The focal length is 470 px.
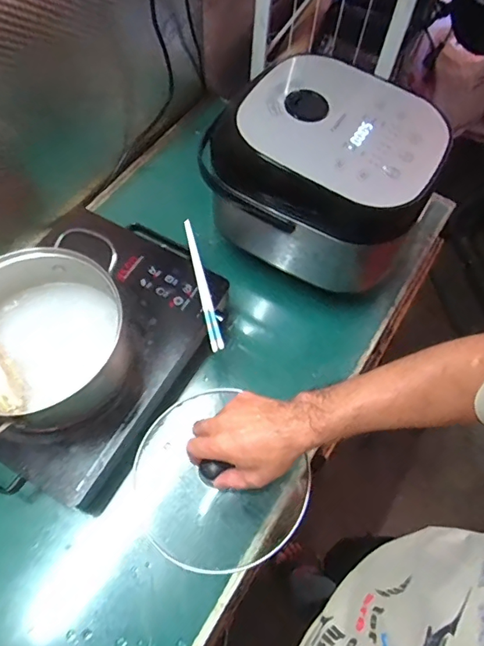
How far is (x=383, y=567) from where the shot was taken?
443 mm

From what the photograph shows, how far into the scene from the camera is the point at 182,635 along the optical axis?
571 millimetres

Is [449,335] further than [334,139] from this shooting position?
Yes

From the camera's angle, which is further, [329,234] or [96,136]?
[96,136]

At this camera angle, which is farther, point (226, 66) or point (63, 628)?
point (226, 66)

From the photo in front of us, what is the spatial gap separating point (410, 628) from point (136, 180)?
0.94 meters

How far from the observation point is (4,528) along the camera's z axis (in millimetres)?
638

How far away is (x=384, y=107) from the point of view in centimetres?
68.3

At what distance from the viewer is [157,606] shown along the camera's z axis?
23.03 inches

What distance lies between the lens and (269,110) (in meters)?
0.66

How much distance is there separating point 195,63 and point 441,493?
3.903 ft

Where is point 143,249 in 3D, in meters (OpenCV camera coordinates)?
(-0.162, -0.121, 0.771)

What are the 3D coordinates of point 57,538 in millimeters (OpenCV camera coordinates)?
(-248, 288, 625)

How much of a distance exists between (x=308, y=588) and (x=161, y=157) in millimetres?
1193

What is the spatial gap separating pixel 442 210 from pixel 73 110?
27.88 inches

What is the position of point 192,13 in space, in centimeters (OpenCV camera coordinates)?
(-9.3, -58.7, 88.2)

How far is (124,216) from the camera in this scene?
40.16 inches

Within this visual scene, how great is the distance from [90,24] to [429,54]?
3.654ft

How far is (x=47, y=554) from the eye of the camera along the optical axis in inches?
24.21

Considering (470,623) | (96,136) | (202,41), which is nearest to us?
(470,623)

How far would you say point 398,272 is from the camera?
0.83 meters

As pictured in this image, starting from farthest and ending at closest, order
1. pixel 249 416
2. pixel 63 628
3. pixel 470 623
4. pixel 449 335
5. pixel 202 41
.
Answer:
1. pixel 449 335
2. pixel 202 41
3. pixel 63 628
4. pixel 249 416
5. pixel 470 623

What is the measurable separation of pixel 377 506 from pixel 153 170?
104.1 cm
